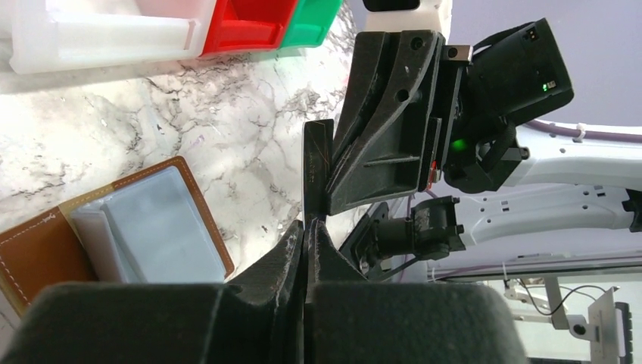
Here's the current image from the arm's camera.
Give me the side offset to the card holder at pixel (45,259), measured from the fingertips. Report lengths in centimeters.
left 13.7

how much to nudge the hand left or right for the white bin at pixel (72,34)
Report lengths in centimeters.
left 11.7

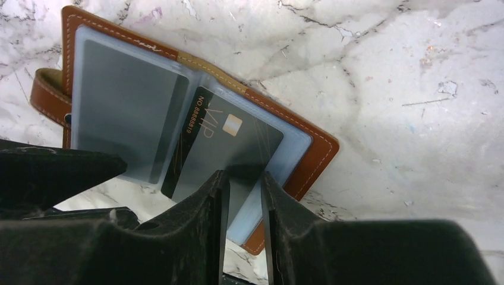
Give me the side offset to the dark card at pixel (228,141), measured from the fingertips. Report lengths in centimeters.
left 0.9

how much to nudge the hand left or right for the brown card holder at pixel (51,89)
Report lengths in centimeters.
left 11.2

